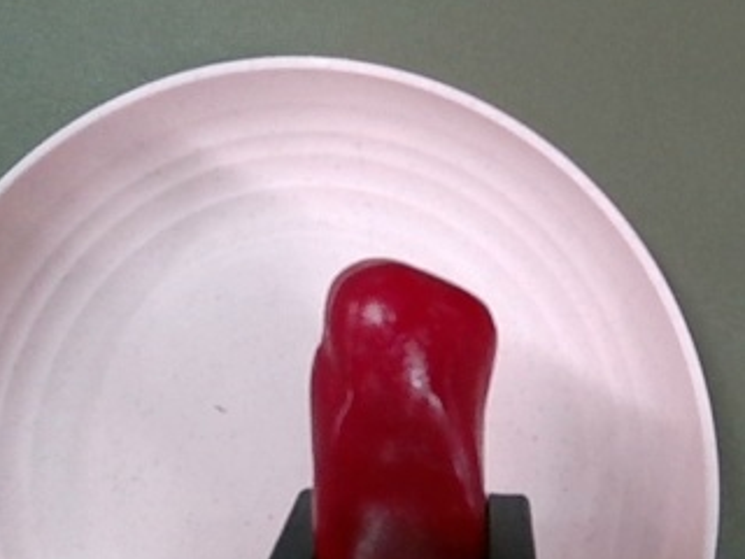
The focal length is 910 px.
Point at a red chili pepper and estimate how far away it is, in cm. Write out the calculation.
Pixel: (401, 371)
Opposite edges: (316, 524), (486, 528)
Size in pixels = √((486 − 316)² + (528 − 524)²) = 170 px
True size ≈ 2.5 cm
Distance = focal length × true size ÷ size in pixels = 910 × 2.5 ÷ 170 = 13.4 cm
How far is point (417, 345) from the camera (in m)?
0.140
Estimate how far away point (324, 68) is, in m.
0.212
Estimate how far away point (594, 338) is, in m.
0.221
